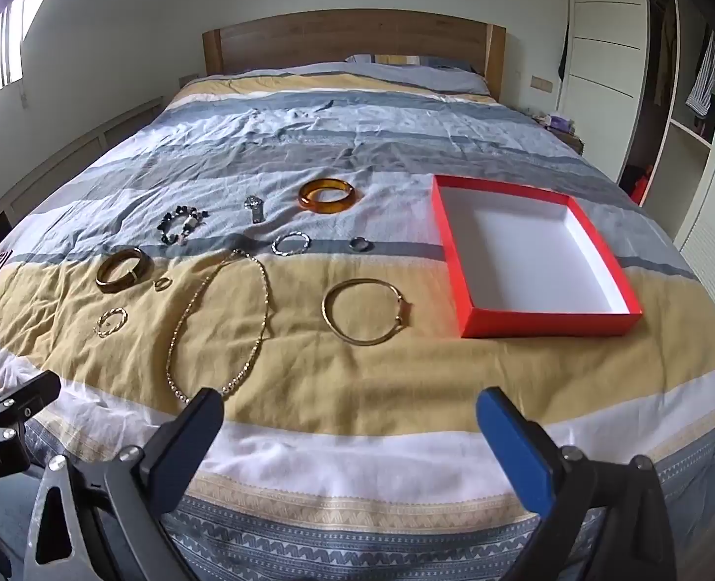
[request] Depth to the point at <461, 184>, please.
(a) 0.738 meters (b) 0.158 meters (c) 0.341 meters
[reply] (c)
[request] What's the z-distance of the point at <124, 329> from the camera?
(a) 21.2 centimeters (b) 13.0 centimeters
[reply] (a)
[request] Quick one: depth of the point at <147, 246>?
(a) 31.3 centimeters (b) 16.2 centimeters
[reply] (a)
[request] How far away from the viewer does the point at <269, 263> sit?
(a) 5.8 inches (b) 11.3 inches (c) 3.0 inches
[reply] (b)
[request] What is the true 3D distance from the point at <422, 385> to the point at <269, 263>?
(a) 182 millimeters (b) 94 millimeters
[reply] (a)
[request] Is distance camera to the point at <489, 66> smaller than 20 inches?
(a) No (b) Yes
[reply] (a)
